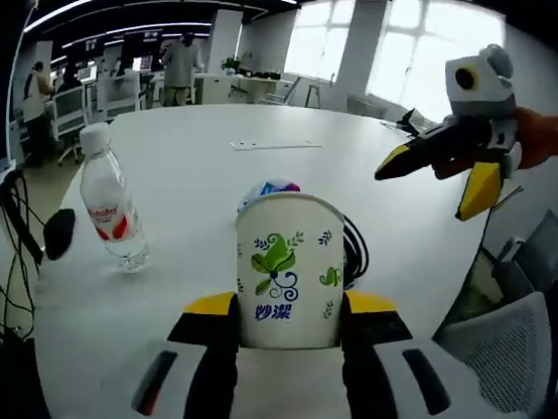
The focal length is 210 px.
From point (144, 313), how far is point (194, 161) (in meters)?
0.358

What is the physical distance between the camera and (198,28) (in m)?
4.096

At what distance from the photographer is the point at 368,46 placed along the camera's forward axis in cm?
218.3

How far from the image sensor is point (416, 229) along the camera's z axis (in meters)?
0.384

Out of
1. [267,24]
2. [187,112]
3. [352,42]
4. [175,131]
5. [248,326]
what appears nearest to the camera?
[248,326]

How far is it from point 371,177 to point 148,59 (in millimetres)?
3324

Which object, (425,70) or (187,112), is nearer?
(187,112)

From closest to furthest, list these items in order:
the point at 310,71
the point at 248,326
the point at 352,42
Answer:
the point at 248,326 → the point at 352,42 → the point at 310,71

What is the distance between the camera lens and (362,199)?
439mm

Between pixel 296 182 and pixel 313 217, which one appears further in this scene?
pixel 296 182

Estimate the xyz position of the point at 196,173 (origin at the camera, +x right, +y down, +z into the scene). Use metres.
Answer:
(-0.172, -0.073, 0.417)

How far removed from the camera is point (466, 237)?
389 mm

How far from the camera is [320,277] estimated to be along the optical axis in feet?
0.309

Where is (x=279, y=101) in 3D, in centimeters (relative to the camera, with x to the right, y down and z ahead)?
(-0.7, -144.7, 258.9)

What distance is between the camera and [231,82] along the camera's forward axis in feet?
9.177

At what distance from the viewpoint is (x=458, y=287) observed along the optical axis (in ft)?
0.863

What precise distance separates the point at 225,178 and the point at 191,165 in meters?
0.095

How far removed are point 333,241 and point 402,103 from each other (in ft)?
9.626

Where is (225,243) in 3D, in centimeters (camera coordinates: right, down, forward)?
(-7.6, 4.7, 29.0)

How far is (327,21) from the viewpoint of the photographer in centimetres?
264.7

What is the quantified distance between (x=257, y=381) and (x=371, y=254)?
0.250 metres

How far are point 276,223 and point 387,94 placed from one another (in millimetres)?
3072

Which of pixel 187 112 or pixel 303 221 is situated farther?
pixel 187 112
